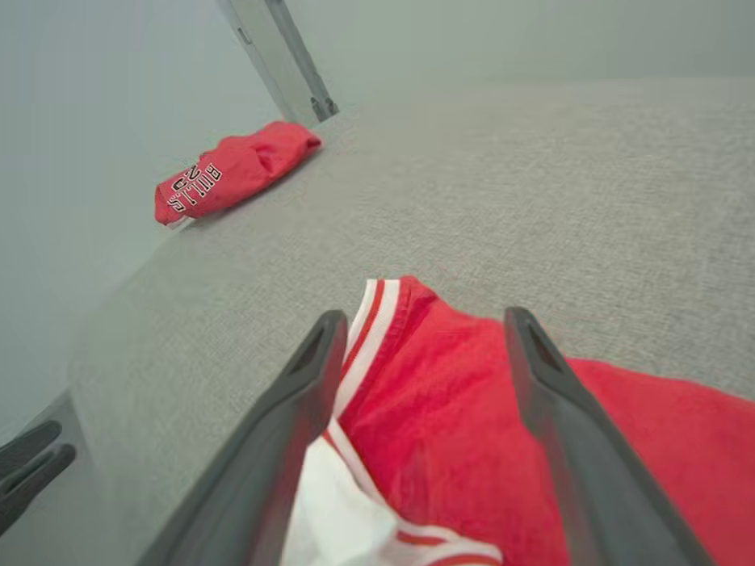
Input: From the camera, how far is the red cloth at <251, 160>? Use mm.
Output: 412 millimeters, roughly.
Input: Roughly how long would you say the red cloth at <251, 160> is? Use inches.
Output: About 7.7 inches, I think.
